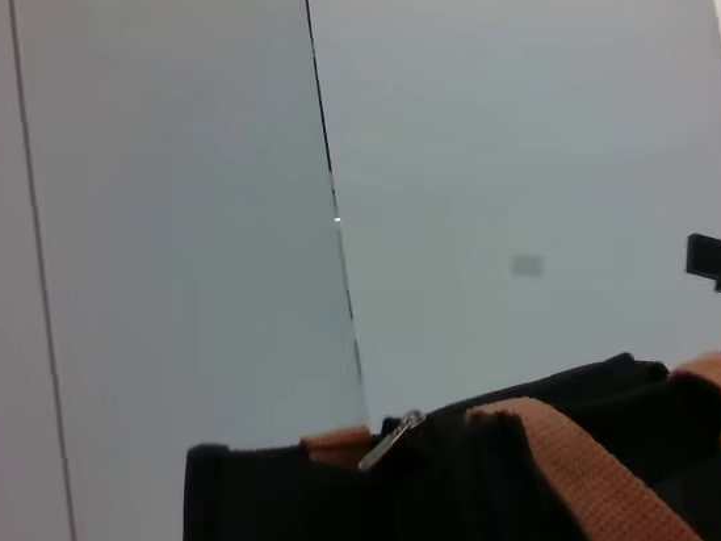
Need the closer of the surface at column 63, row 4 and the surface at column 378, row 361 to the camera.
the surface at column 63, row 4
Depth to the surface at column 129, row 344, please.
~64.9 centimeters
The surface at column 448, row 53 from the surface at column 680, row 26, distance?
~20.1 centimeters
What's the z-distance of the surface at column 680, row 26 from the camera?
~69.7 centimeters
How much distance separates the camera from the surface at column 448, row 53?
~76.9 centimeters
Can you estimate how far the surface at column 378, row 361 is from the surface at column 63, row 4?
~42.9 centimeters
Can you tell how far the surface at column 699, row 187 is from the camera?
~68.7 centimeters
